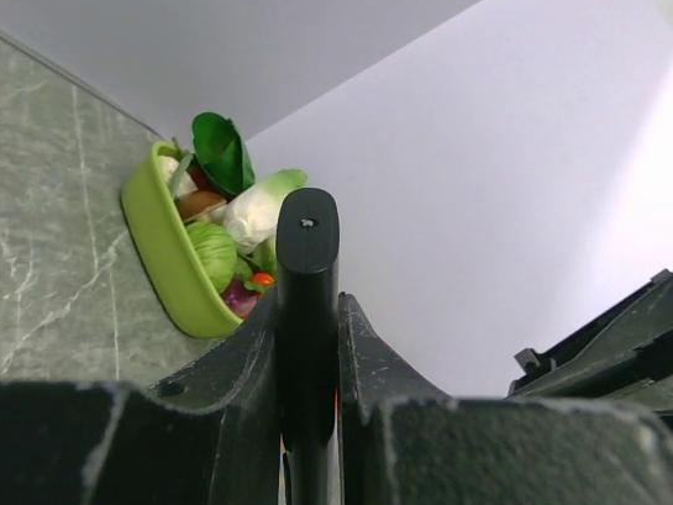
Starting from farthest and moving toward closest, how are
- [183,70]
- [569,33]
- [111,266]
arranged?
[569,33] > [183,70] > [111,266]

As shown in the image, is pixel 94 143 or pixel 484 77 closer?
pixel 94 143

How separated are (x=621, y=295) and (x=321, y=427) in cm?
79.2

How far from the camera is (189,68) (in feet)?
2.533

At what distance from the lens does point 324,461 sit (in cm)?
12.9

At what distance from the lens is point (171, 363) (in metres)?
0.547

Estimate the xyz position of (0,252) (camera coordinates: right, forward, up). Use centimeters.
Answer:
(-28.5, 40.5, 0.0)

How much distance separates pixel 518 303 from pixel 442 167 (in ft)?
0.897

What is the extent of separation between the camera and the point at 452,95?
2.939ft

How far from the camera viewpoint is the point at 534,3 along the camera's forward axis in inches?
34.70

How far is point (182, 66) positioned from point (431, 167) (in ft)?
1.508

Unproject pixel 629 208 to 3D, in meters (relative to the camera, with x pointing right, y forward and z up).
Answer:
(0.479, 0.785, 0.073)

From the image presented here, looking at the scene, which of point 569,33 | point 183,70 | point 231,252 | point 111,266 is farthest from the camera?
point 569,33

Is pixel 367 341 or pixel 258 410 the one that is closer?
pixel 258 410

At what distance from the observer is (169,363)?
54.4 centimetres

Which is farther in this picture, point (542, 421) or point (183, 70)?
point (183, 70)

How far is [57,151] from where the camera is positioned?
55.1 cm

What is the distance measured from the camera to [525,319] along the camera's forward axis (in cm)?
80.0

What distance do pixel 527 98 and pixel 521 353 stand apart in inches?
28.43

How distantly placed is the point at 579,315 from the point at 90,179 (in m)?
0.745

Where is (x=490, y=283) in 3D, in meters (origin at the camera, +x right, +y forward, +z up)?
(0.263, 0.824, -0.053)

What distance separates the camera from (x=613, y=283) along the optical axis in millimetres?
773

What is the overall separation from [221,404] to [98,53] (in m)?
0.754
